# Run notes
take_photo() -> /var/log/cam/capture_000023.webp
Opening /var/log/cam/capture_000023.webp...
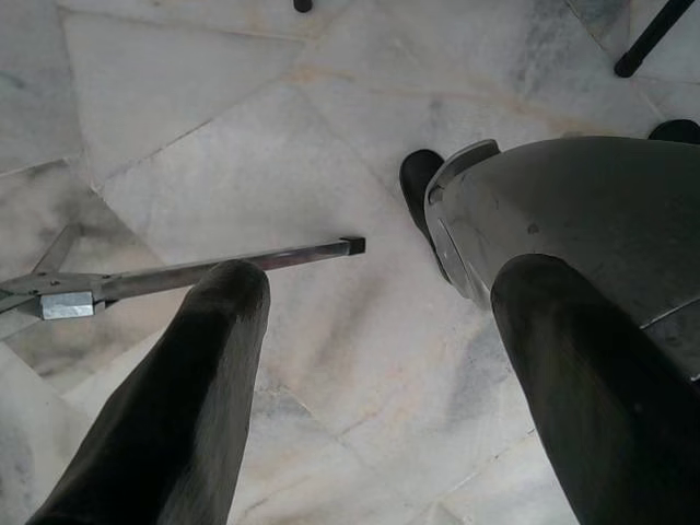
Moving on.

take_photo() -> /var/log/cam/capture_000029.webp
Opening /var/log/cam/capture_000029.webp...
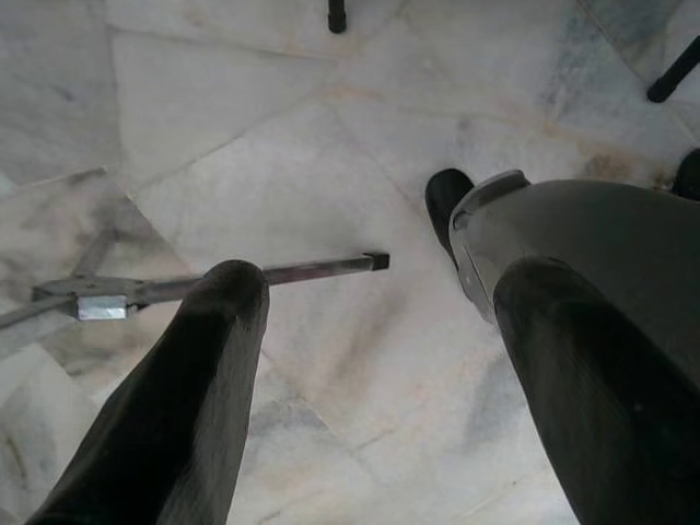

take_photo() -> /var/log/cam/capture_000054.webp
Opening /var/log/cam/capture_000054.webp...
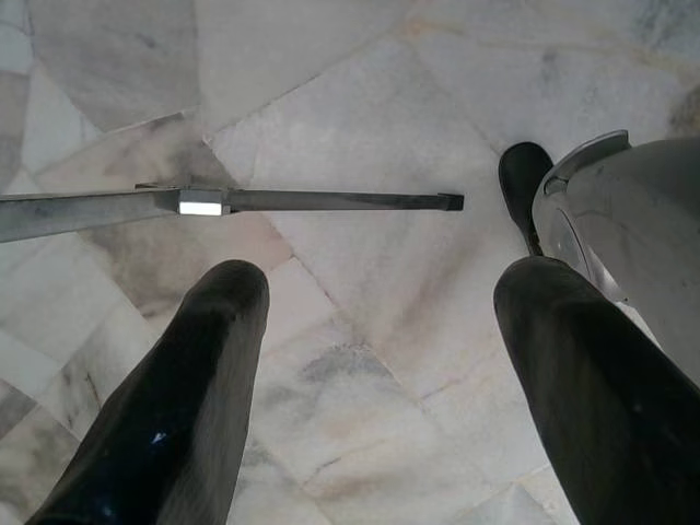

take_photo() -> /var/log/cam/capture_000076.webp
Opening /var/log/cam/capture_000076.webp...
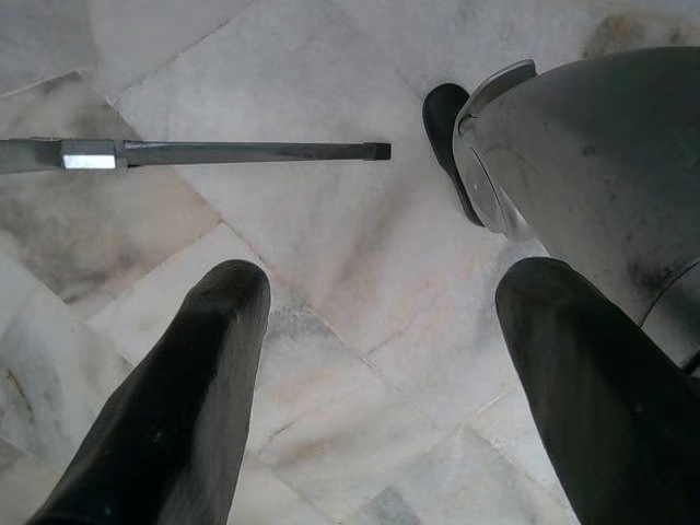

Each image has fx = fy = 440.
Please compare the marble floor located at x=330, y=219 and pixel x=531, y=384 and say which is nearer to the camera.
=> pixel x=531, y=384
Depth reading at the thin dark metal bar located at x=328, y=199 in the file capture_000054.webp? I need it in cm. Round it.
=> 46 cm
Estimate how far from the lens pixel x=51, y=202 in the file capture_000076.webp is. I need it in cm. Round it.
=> 65 cm
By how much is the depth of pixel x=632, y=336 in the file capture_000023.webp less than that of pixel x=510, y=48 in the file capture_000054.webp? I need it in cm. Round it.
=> 48 cm
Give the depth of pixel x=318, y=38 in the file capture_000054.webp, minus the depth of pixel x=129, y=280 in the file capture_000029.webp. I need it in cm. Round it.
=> 21 cm
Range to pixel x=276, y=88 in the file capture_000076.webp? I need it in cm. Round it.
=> 58 cm
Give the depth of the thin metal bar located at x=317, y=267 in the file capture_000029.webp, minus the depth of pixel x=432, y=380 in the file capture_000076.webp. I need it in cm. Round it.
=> -15 cm
